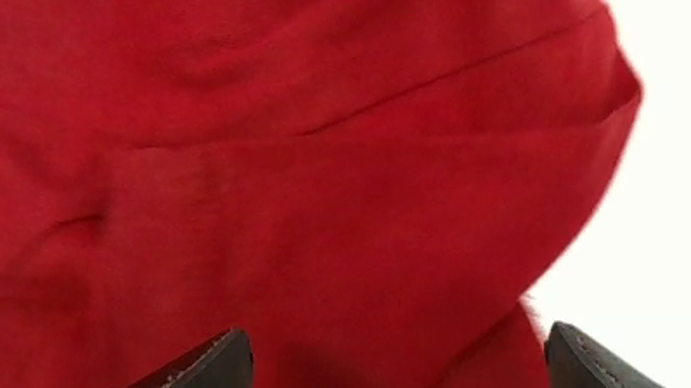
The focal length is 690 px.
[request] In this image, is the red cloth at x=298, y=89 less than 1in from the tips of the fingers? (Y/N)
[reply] N
